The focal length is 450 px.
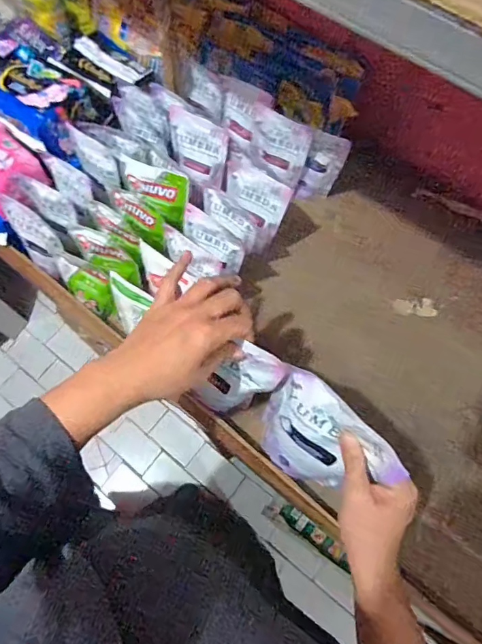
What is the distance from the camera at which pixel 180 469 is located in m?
1.313

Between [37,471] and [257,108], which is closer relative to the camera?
[37,471]

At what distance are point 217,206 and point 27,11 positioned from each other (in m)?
0.493

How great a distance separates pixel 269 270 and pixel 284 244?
0.150 ft

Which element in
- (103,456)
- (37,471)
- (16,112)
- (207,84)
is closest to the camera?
(37,471)

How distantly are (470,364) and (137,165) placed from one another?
505 mm

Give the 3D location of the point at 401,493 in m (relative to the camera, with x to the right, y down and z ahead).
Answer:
(0.135, 0.146, 0.405)

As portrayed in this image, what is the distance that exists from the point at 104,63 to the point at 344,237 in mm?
433

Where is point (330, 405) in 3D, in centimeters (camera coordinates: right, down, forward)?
(7.9, 7.5, 41.6)

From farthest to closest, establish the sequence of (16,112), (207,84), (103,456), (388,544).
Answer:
(103,456) → (207,84) → (16,112) → (388,544)

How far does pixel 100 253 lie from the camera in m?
0.554

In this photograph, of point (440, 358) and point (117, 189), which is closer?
point (117, 189)

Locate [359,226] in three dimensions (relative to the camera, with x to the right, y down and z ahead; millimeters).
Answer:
(169, -139, 669)

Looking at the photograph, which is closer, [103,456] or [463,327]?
[463,327]

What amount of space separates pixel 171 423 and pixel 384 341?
858 millimetres

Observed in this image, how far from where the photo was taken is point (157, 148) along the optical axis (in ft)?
1.887

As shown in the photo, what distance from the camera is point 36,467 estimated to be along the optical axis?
0.318 metres

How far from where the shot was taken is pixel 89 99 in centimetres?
57.6

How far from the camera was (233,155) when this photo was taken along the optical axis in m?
0.595

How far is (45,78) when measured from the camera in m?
0.565

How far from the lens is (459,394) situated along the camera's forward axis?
0.616m

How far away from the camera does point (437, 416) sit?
617 millimetres

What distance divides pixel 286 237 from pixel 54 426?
0.451 meters
